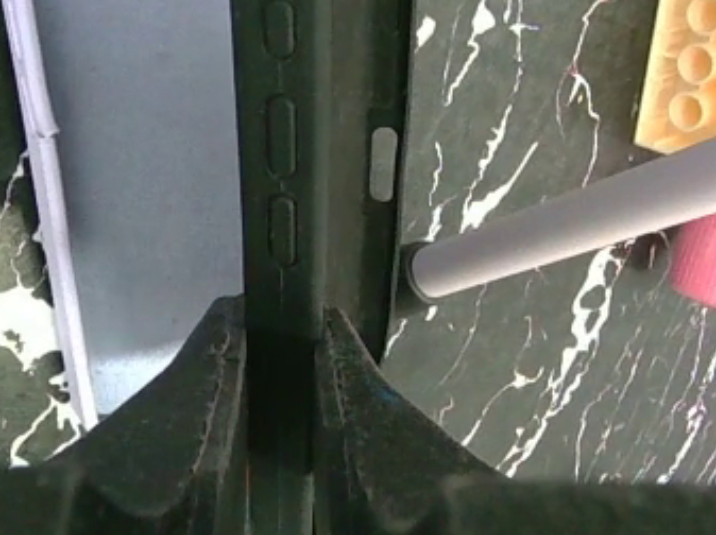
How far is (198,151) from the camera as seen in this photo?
182 mm

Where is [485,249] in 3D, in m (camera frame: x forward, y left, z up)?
(0.194, -0.029, 0.004)

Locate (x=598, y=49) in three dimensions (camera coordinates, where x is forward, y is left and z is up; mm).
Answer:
(263, -75, 68)

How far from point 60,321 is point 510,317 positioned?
0.538ft

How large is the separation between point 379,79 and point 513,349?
0.17m

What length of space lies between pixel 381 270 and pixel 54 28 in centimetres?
8.4

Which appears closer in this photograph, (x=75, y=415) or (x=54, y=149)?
(x=54, y=149)

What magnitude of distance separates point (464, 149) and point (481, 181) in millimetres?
14

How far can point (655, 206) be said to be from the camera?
162mm

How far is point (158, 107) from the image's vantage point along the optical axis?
170mm

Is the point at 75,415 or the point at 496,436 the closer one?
the point at 75,415

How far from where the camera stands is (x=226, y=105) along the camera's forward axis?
0.18 meters

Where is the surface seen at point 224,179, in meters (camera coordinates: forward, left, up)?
(0.189, 0.031, 0.020)

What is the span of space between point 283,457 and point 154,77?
0.09 metres

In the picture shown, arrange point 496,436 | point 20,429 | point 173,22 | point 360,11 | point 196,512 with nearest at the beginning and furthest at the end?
point 196,512, point 360,11, point 173,22, point 20,429, point 496,436

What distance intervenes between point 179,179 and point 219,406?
0.312ft

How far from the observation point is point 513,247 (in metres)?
0.19

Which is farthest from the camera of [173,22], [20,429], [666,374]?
[666,374]

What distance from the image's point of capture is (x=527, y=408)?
32.3cm

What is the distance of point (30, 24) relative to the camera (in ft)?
0.47

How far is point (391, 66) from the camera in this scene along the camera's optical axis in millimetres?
156

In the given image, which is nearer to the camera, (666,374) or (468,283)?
(468,283)

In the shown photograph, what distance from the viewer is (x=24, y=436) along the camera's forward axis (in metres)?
0.19
